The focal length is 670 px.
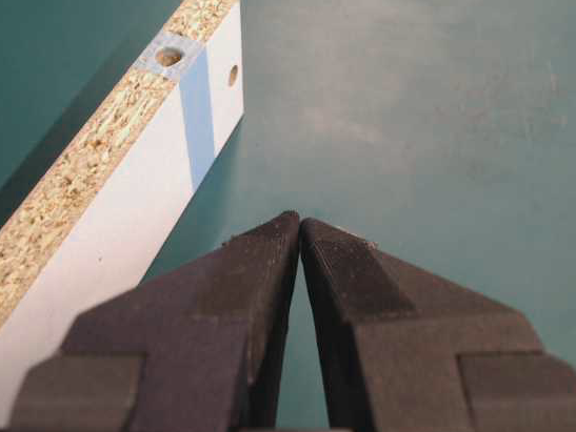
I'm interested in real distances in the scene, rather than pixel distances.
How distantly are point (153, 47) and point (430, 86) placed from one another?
128 millimetres

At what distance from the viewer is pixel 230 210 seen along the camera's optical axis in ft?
0.790

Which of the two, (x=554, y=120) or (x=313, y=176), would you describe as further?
(x=554, y=120)

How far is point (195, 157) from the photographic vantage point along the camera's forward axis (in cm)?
23.2

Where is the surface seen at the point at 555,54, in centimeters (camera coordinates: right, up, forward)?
(12.1, 7.3, 30.0)

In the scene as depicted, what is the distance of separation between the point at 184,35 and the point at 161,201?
0.053 meters

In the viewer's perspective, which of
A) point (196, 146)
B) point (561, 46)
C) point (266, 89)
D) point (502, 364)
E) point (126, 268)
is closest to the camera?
point (502, 364)

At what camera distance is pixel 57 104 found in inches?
10.42

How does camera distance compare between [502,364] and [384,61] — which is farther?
[384,61]

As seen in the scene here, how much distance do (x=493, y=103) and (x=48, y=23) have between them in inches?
7.66

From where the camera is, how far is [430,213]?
0.804 feet

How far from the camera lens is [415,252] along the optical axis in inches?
9.26

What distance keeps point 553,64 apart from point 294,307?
0.170 meters

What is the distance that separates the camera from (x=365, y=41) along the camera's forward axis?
11.66 inches

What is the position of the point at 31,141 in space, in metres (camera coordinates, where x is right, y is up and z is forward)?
(-0.098, 0.028, 0.254)

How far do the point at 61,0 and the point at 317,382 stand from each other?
0.682 feet

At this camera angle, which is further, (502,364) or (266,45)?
(266,45)

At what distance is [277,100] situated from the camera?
0.273m

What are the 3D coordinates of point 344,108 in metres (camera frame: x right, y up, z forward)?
(0.023, 0.044, 0.272)

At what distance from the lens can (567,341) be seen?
0.218 metres

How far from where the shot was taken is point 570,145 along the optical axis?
0.882 feet

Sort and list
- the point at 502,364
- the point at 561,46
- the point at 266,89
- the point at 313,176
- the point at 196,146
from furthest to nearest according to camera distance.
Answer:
the point at 561,46, the point at 266,89, the point at 313,176, the point at 196,146, the point at 502,364

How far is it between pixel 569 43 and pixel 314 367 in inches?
7.85
